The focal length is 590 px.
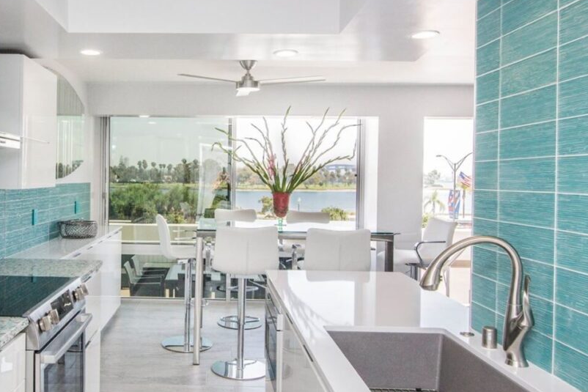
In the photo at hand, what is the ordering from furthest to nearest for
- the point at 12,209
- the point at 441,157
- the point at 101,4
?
the point at 441,157 > the point at 12,209 > the point at 101,4

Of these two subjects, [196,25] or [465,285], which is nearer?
[196,25]

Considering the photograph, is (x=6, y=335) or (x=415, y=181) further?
(x=415, y=181)

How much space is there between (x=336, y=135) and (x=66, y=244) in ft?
10.7

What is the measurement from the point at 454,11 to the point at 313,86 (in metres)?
3.58

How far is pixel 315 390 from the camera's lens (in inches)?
70.7

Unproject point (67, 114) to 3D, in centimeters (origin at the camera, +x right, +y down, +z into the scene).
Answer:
(-177, -64, 433)

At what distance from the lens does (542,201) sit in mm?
1872

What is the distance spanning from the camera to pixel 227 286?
18.4 ft

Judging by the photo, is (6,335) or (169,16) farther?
(169,16)

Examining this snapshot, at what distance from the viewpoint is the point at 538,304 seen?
188cm

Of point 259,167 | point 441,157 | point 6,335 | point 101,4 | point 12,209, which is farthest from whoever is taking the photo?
point 441,157

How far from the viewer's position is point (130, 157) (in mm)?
6292

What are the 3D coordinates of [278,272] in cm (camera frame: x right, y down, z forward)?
(-10, 41, 326)

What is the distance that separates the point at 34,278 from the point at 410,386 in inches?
67.6

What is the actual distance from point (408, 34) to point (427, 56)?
1647 millimetres

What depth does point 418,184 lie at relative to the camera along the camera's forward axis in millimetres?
6413

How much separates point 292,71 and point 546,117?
3604mm

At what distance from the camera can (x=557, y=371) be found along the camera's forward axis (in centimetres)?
178

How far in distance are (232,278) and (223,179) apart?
1100 mm

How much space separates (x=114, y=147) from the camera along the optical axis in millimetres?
6262

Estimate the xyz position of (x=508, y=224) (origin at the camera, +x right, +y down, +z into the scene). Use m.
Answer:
(0.66, 0.09, 2.06)

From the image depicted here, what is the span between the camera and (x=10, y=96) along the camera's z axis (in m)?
2.97
